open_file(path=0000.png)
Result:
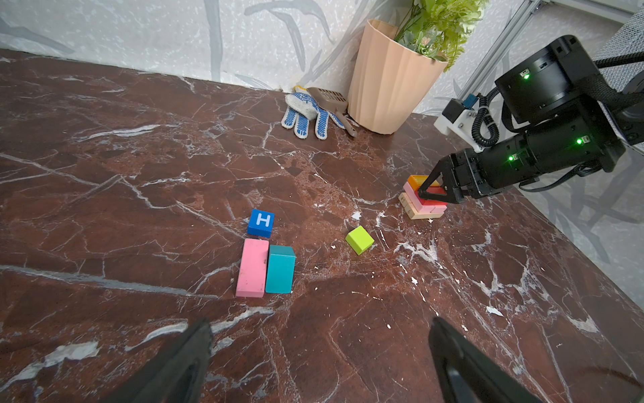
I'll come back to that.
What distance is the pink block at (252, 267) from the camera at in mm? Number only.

257

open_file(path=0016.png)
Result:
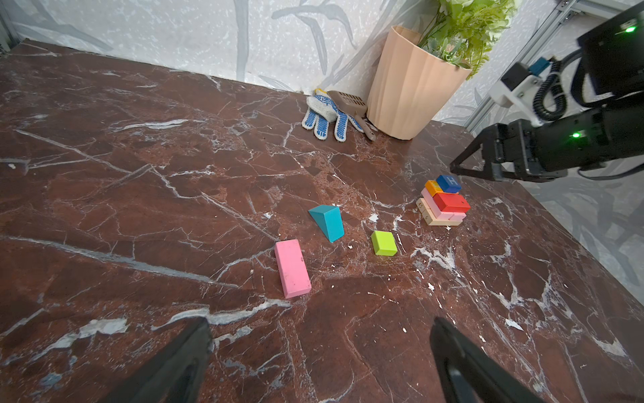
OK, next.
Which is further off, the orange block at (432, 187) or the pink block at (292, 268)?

orange block

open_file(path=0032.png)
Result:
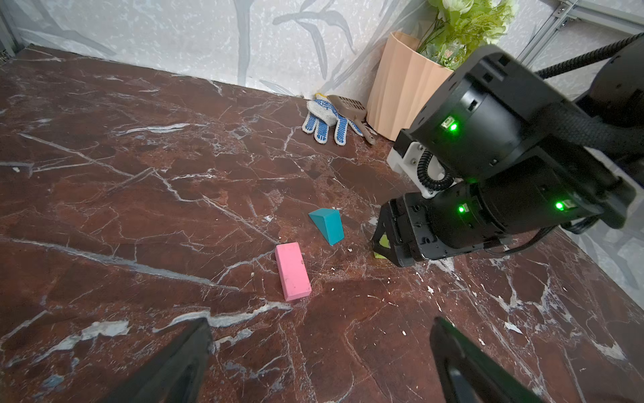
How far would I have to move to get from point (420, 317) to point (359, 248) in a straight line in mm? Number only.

112

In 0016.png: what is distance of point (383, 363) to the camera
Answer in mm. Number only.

243

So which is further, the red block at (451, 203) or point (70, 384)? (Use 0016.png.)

red block at (451, 203)

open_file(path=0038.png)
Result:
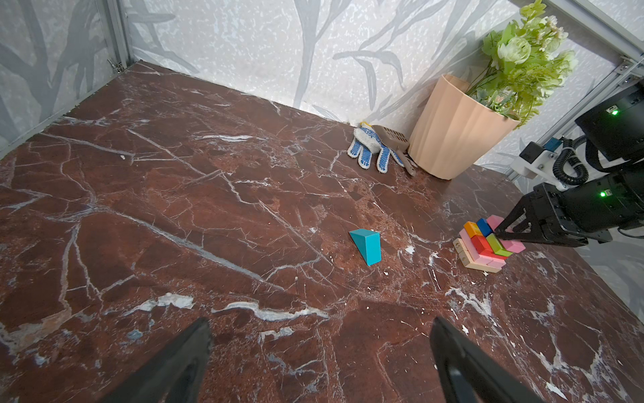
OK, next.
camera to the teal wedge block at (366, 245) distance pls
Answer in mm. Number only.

331

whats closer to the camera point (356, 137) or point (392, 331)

point (392, 331)

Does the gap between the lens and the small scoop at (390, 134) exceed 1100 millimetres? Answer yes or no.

no

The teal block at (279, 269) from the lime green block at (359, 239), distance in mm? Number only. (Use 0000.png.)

127

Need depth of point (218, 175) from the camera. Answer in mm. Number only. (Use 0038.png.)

350

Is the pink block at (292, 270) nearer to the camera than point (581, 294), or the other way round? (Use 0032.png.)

pink block at (292, 270)

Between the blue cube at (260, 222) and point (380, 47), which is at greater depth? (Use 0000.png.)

point (380, 47)

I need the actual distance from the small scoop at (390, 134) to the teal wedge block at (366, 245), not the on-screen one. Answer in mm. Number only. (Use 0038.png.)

389

